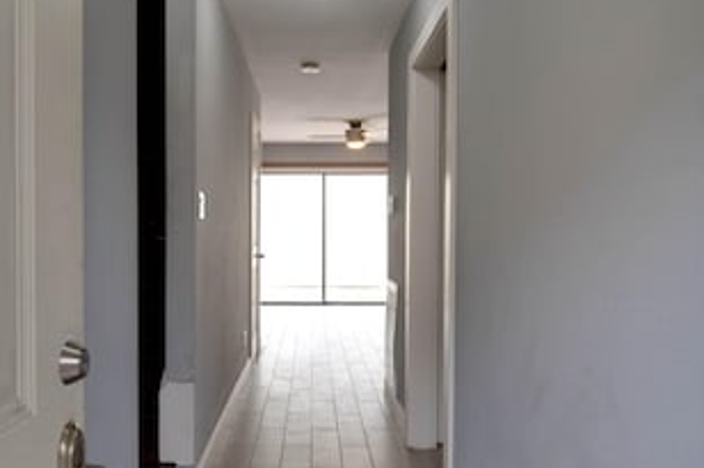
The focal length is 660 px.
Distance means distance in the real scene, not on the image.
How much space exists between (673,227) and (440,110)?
2715mm

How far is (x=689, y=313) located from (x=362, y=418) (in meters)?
3.37

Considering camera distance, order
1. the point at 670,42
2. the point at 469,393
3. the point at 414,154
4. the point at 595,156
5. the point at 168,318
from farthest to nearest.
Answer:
the point at 414,154
the point at 168,318
the point at 469,393
the point at 595,156
the point at 670,42

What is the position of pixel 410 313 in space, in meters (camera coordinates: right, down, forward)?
(0.31, 0.44, 3.70)

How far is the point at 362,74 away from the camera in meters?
5.52

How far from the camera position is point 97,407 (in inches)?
60.5

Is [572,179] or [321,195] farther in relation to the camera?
[321,195]

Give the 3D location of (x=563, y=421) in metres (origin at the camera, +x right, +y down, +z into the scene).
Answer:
(0.45, 0.40, 1.47)

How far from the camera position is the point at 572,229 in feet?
4.69

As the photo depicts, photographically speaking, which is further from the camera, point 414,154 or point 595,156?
point 414,154

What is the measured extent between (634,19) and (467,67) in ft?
3.93

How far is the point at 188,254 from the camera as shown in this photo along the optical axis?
282cm

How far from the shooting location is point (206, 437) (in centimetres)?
316

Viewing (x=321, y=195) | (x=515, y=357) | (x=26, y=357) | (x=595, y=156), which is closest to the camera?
(x=26, y=357)

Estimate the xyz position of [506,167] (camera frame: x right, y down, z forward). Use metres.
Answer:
(0.42, -0.18, 1.88)

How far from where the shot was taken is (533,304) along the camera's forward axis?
1.66 meters

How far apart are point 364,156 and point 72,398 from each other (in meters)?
8.97

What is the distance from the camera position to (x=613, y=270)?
1243 millimetres

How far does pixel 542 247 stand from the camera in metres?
1.60

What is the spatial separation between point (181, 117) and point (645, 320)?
2.24 m

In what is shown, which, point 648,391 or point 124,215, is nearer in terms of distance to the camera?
point 648,391

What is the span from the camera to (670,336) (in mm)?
1050

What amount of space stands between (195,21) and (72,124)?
7.33 ft
